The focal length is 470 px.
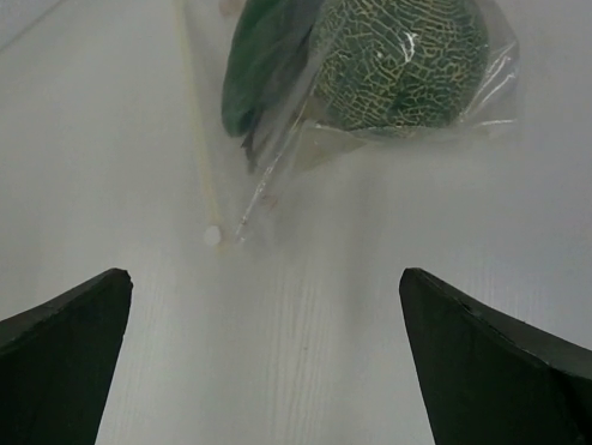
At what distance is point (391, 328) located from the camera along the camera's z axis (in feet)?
1.20

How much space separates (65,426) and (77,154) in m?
0.39

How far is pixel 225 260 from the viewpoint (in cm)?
39.8

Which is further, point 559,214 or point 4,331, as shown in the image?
point 559,214

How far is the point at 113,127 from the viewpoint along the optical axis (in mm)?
435

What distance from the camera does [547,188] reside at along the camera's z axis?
0.36 m

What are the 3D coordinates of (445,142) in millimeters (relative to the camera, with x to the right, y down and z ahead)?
(118, -64, 374)

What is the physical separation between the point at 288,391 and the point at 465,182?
21.4cm

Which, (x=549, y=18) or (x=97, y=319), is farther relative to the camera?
(x=549, y=18)

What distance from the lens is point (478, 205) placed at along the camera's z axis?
1.194 ft

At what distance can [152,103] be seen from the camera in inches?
16.94

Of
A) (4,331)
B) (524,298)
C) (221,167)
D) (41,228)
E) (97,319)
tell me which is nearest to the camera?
(4,331)

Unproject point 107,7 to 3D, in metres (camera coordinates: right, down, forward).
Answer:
(-0.189, -0.215, 0.454)

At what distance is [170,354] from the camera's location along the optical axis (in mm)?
397

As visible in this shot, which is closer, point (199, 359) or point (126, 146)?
point (199, 359)

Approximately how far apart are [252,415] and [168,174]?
21.7 centimetres

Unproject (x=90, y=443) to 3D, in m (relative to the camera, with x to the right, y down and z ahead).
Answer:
(-0.053, 0.057, 0.118)

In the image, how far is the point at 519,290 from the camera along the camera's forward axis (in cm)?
35.1

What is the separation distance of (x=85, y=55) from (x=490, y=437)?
0.48 metres

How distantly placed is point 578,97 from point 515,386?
13.80 inches

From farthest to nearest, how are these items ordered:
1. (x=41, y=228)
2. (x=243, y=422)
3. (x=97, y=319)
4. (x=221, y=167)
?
(x=41, y=228), (x=221, y=167), (x=243, y=422), (x=97, y=319)

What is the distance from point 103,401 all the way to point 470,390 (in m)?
0.09

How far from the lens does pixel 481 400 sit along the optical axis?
9.5 cm
